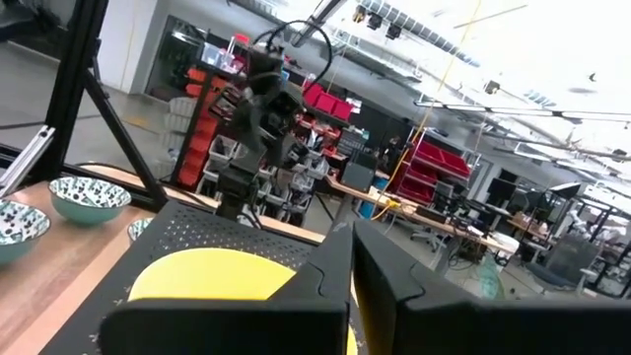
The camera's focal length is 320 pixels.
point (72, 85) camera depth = 0.570 m
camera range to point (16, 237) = 0.404 m
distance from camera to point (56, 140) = 0.590 m
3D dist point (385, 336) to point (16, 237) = 0.525 m
